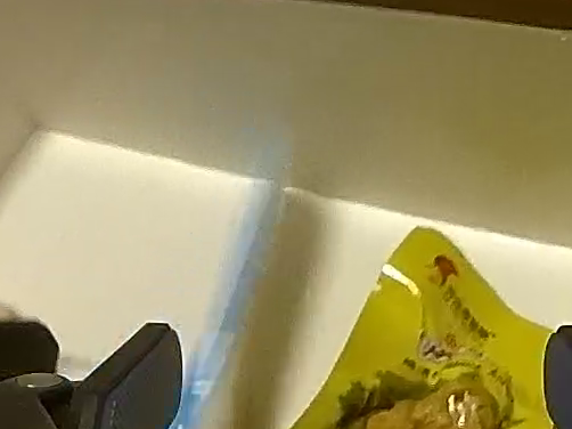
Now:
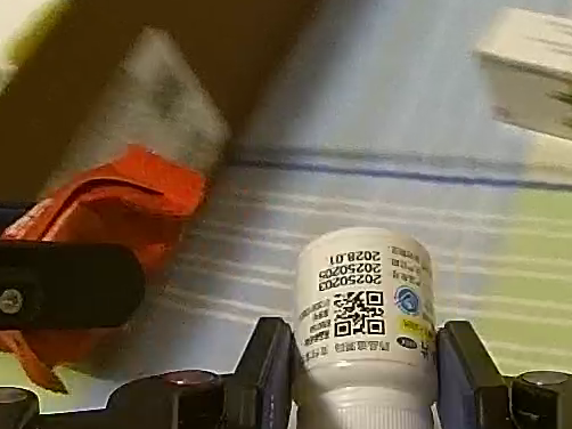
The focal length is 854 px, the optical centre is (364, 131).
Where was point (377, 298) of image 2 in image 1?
out of view
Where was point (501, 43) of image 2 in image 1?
out of view
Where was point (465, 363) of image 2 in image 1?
on the gripper
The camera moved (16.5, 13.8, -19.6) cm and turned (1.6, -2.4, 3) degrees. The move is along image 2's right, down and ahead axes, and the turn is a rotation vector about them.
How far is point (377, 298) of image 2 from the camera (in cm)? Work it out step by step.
Same point in image 1: out of view, so can't triangulate
Depth by eye ≈ 13.4 cm
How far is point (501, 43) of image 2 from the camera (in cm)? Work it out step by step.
Same point in image 1: out of view, so can't triangulate
Depth by eye ≈ 31.6 cm
